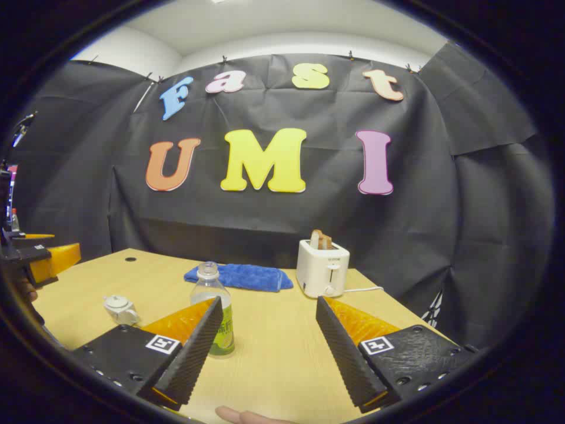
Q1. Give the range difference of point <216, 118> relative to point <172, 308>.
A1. From the viewpoint, point <216, 118> is farther than point <172, 308> by approximately 45.3 centimeters.

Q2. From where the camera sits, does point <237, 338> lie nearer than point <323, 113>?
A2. yes

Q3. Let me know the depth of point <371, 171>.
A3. The distance from the camera to point <371, 171> is 67.5 centimeters.

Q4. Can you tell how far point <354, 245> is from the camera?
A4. From the viewpoint of this photo, point <354, 245> is 73.0 centimeters away.

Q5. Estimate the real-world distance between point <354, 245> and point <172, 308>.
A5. Point <172, 308> lies at a distance from point <354, 245> of about 70.4 centimeters.

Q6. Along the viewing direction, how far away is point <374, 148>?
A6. The distance between the lens and point <374, 148> is 67.1 centimeters.

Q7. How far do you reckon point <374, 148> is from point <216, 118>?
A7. A string stretched from point <374, 148> to point <216, 118> would measure 77.9 centimeters.

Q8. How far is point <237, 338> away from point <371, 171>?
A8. Straight-line distance, point <237, 338> to point <371, 171>: 75.9 centimeters.

